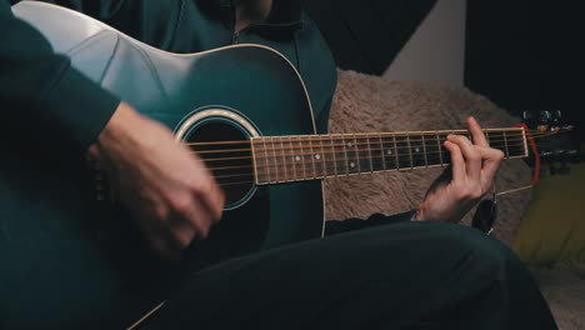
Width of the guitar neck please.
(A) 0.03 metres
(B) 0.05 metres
B
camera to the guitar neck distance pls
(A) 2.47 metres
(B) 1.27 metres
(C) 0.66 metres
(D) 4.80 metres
B
